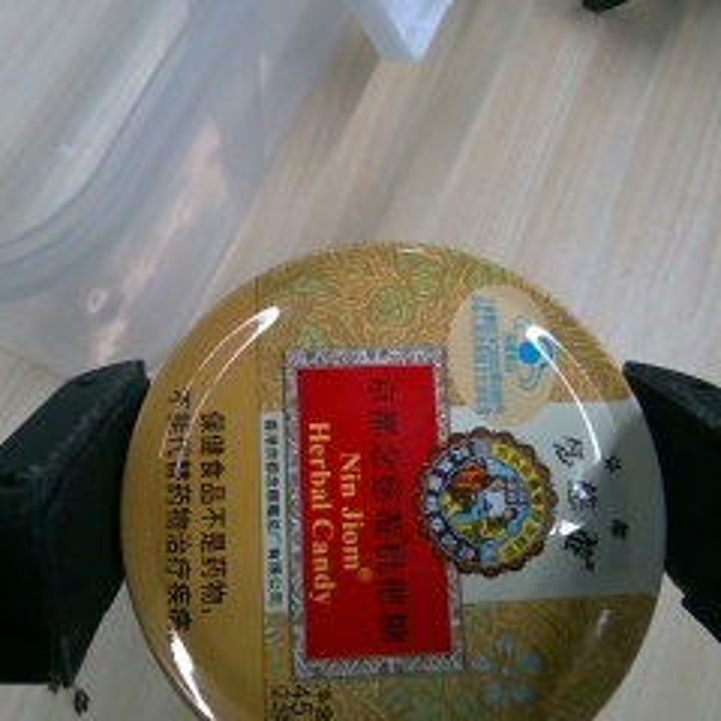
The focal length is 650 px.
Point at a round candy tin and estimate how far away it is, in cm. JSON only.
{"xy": [392, 506], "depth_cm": 7.4}
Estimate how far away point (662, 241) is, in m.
0.24
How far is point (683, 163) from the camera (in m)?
0.25
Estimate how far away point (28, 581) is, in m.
0.07
